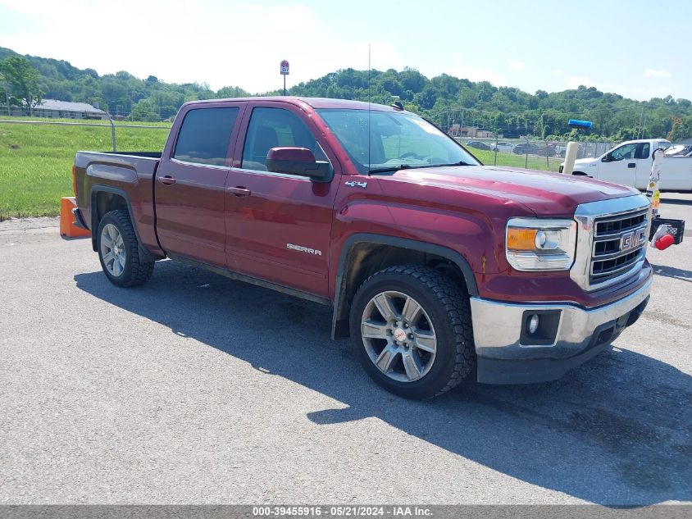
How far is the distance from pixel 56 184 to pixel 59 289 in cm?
983

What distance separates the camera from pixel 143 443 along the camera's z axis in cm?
337

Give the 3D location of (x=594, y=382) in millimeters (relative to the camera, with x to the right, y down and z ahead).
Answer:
(1758, 869, 4346)

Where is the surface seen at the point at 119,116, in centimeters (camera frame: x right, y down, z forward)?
(-1556, -985, 4223)

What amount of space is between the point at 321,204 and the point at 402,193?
2.20 ft

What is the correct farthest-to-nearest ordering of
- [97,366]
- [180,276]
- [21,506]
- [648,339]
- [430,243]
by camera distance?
1. [180,276]
2. [648,339]
3. [97,366]
4. [430,243]
5. [21,506]

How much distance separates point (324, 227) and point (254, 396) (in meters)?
1.24

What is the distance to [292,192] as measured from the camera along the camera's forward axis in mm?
4543

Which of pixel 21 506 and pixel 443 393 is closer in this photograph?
pixel 21 506

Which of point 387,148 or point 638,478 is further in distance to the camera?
point 387,148

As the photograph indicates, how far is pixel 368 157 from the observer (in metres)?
4.43

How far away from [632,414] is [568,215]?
4.50 ft

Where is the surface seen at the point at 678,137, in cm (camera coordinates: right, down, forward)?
(1868, -686, 3455)

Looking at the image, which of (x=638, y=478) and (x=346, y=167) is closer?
(x=638, y=478)

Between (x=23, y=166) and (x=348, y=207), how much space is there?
19686 mm

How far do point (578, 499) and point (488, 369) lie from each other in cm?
89

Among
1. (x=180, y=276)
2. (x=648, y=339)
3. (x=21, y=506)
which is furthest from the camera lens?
(x=180, y=276)

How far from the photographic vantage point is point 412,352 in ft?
13.0

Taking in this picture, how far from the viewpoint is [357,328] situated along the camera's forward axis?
13.7ft

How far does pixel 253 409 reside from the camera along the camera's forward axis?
150 inches

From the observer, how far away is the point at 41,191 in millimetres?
13770

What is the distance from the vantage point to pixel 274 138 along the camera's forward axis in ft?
16.1

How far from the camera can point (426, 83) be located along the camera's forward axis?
7.36 m
